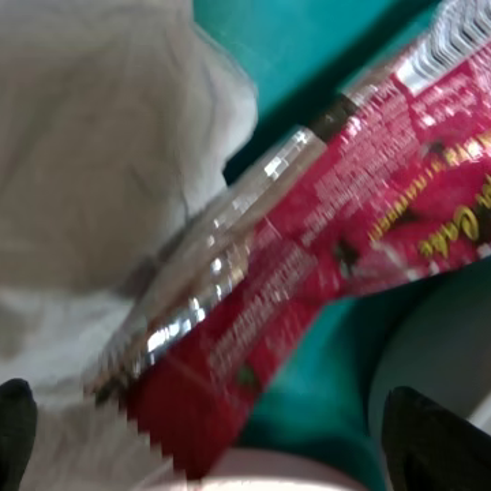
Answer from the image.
[INFO] the white napkin @ (8,134) horizontal side vs hand: Left
[INFO] Wrist camera up/down from the gripper axis toward the white napkin @ (8,134): Up
[INFO] end effector to the white napkin @ (8,134) axial: 3.4 centimeters
